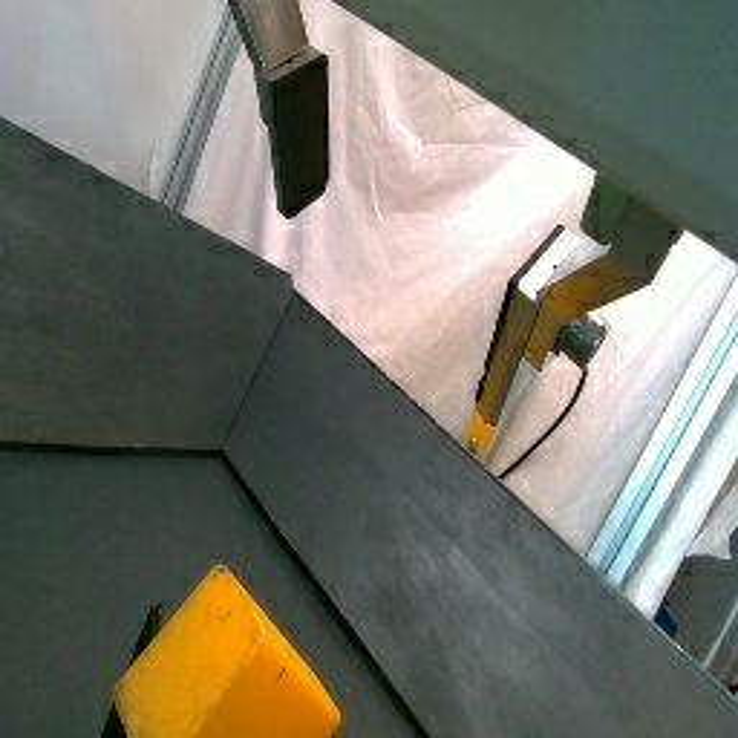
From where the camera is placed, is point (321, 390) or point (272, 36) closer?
point (272, 36)

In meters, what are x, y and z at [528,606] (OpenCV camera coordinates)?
(0.160, 0.167, 0.425)

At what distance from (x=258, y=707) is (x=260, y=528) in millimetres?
305

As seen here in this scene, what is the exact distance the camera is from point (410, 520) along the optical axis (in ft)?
1.556

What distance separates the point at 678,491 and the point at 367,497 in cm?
32.8

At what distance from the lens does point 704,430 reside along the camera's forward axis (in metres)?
0.462

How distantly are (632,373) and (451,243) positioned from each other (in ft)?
0.916

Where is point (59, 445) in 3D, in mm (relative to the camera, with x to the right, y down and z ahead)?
(-256, 47, 380)

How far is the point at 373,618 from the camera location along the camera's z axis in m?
0.422

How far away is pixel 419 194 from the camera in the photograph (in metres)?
0.730

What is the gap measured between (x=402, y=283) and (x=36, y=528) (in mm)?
524

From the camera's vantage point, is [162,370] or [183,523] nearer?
[183,523]

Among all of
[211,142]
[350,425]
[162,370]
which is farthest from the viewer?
[211,142]

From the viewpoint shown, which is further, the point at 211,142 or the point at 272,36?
the point at 211,142

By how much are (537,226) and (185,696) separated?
58.0cm

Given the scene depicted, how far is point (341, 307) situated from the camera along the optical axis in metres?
0.759

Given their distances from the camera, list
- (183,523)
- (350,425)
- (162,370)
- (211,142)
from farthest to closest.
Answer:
1. (211,142)
2. (350,425)
3. (162,370)
4. (183,523)

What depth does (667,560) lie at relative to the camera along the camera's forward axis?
46.6cm

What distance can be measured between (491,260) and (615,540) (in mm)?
301

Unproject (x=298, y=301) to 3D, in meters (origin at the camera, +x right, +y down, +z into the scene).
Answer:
(-0.089, -0.077, 0.654)

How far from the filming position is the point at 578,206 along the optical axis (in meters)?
0.578

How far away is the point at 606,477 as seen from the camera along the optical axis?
52.8 cm

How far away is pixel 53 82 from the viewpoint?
809 millimetres
